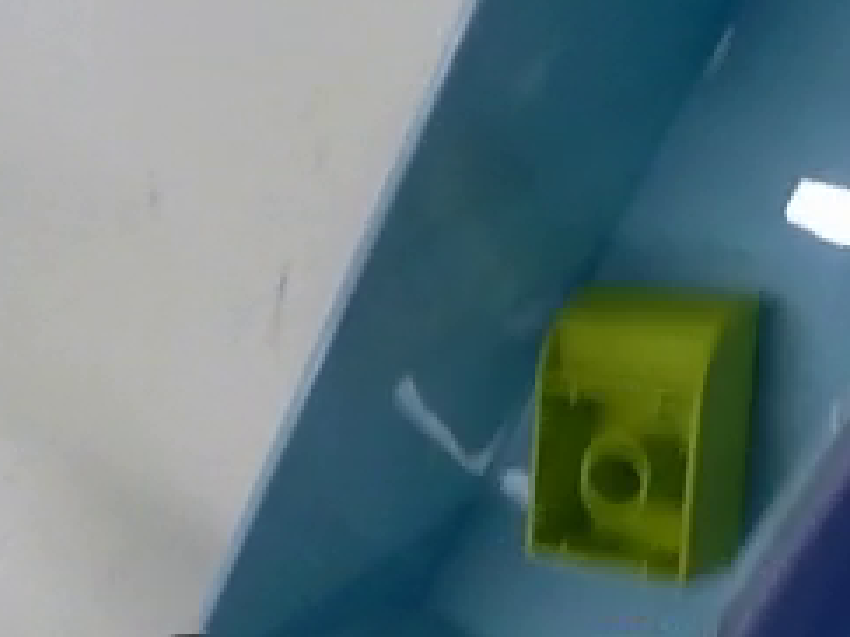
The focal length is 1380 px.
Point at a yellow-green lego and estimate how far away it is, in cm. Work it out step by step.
Location: (645, 365)
Endpoints: (631, 570), (652, 291)
Size in pixels = √((652 - 631)² + (570 - 291)²) = 280 px
Real size ≈ 4.7 cm
Distance from the camera = focal length × real size / size in pixels = 1380 × 4.7 / 280 = 23.2 cm
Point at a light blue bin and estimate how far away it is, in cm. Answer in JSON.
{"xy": [785, 5], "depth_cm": 22.0}
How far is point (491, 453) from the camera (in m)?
0.263
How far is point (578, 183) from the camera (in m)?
0.226
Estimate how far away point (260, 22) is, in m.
0.288
